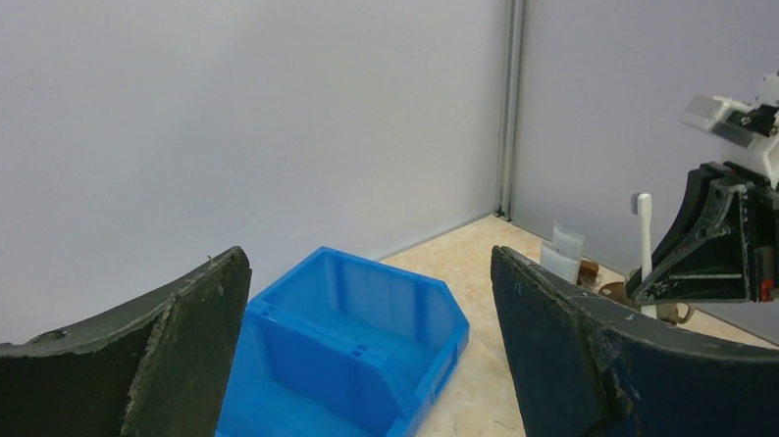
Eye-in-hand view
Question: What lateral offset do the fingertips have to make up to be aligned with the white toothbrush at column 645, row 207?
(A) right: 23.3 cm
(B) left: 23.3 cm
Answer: A

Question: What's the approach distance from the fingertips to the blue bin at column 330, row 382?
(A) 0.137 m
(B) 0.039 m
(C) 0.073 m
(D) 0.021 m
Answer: C

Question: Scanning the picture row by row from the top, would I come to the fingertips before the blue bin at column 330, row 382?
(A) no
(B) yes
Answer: B

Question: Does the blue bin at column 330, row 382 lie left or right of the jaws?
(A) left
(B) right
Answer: A

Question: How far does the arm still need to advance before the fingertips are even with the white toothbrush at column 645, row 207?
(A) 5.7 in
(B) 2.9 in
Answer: A

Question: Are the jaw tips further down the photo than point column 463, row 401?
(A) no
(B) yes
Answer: A

